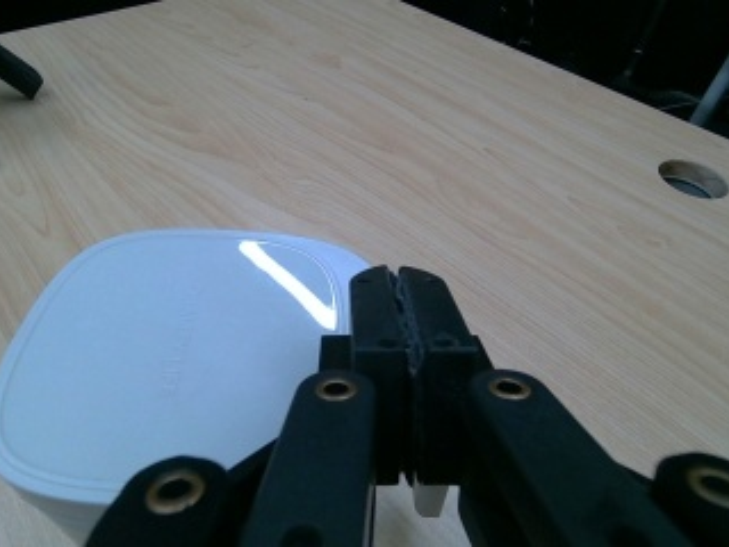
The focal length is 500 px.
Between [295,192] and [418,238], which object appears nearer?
[418,238]

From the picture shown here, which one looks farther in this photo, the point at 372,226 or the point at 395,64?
the point at 395,64

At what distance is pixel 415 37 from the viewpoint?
20.99 inches

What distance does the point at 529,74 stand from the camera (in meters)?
0.489

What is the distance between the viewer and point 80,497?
86 millimetres

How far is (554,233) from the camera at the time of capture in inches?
12.82

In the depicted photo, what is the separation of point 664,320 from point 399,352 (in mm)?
259

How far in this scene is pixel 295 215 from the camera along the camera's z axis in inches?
12.65

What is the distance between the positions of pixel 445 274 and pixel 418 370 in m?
0.218

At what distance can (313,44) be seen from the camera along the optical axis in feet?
1.656

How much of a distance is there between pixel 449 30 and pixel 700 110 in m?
1.305

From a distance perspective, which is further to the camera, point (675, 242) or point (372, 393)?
point (675, 242)

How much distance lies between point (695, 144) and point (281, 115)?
0.346 meters

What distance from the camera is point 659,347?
0.268 meters

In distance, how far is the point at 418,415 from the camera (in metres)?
0.080

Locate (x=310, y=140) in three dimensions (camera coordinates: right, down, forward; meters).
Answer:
(-0.042, -0.103, 0.382)

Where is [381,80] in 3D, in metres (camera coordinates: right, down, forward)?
(0.016, -0.178, 0.457)
